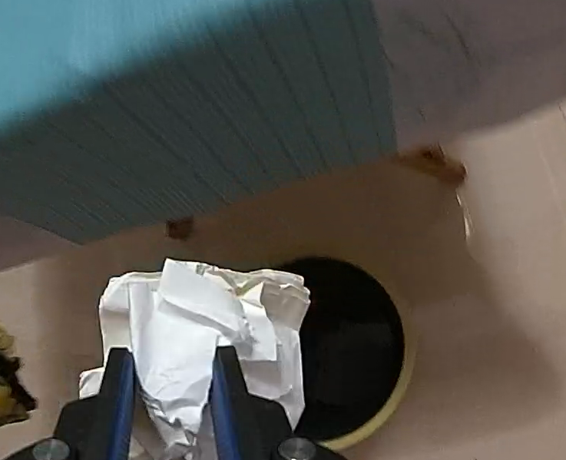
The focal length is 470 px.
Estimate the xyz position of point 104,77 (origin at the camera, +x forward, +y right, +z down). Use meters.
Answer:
(0.168, -0.068, -0.061)

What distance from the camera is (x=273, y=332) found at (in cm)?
13.7

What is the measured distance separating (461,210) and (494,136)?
14.9 centimetres

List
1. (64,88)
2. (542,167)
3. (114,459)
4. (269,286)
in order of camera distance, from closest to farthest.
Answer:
(114,459) → (269,286) → (64,88) → (542,167)

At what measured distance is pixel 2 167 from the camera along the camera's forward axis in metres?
0.200

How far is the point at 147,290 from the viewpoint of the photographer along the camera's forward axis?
4.97 inches

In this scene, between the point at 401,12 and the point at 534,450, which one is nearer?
the point at 401,12

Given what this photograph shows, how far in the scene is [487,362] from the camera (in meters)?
0.677

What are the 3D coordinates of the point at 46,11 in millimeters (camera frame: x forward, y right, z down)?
(188, -108, -108)

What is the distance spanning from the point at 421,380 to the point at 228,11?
0.672m

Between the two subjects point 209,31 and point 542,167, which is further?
point 542,167

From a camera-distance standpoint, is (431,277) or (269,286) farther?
(431,277)

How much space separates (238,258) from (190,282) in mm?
709

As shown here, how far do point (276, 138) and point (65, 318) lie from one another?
0.863 m

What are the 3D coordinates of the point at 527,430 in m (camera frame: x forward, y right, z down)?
(0.629, 0.408, 0.304)

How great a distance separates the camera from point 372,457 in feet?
2.268

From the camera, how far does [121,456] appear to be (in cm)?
7.9

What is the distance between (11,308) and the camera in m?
0.971

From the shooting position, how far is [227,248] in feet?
2.782

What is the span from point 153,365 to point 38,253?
0.804 ft

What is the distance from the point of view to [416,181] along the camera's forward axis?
77.8cm

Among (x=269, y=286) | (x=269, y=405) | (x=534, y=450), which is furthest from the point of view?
(x=534, y=450)

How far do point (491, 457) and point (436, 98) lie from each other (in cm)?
64.9
